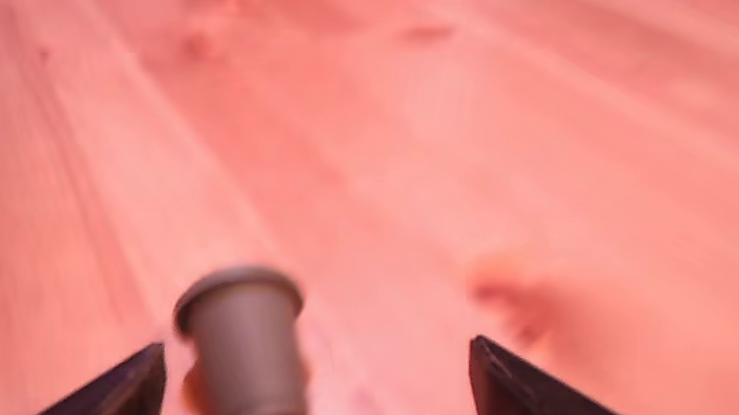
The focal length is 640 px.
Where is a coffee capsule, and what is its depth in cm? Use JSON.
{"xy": [242, 356], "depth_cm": 15.6}
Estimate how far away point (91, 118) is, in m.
0.306
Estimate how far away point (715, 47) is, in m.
0.343
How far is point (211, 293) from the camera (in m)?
0.166
